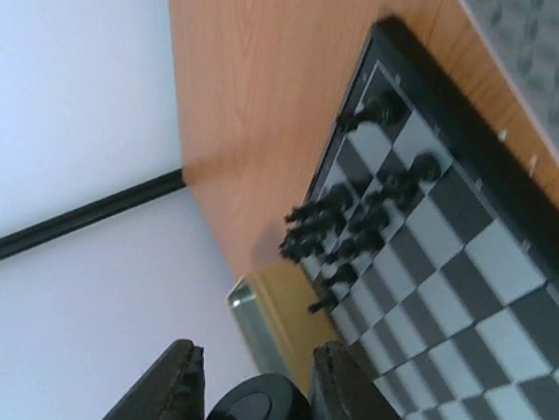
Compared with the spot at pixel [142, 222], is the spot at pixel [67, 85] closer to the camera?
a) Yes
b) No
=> a) Yes
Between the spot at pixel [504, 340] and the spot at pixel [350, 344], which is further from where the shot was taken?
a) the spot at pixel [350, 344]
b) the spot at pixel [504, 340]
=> a) the spot at pixel [350, 344]
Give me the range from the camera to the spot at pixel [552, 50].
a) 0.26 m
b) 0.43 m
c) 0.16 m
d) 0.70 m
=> c) 0.16 m
